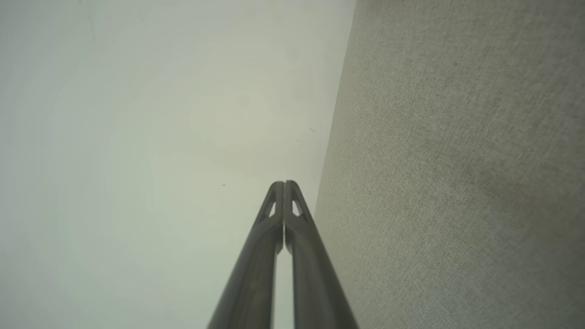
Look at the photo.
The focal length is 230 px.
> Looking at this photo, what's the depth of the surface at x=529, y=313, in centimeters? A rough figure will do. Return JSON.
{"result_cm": 11}
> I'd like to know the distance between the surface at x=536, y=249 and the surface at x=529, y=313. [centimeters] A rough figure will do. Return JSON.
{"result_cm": 3}
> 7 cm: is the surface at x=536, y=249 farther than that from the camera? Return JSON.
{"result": true}
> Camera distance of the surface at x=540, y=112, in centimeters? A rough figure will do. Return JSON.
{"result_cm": 11}
